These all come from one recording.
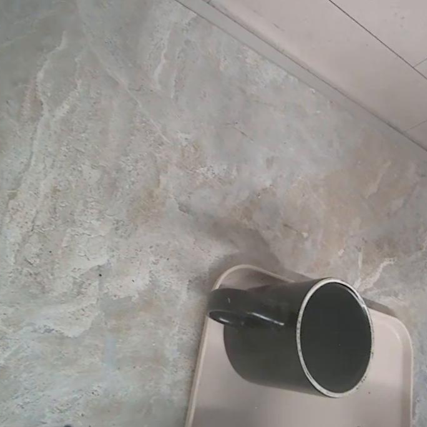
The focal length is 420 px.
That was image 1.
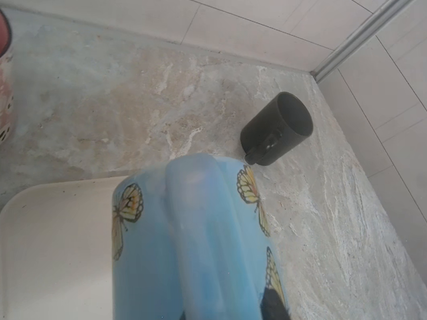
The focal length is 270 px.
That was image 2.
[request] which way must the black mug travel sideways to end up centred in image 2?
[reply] Left.
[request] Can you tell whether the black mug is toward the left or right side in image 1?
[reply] Right.
